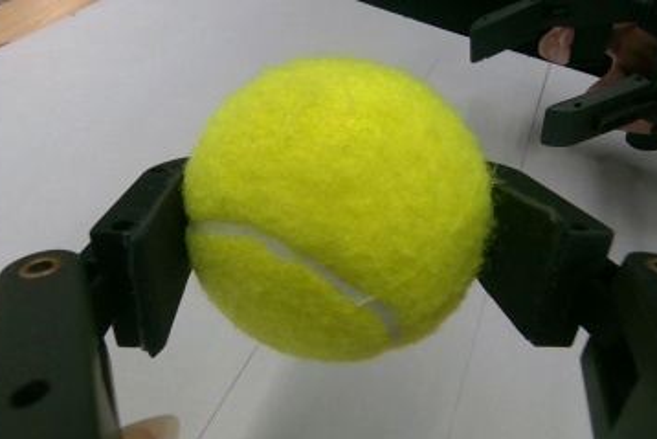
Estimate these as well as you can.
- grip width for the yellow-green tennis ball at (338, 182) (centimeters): 5.1
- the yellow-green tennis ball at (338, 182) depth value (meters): 0.056
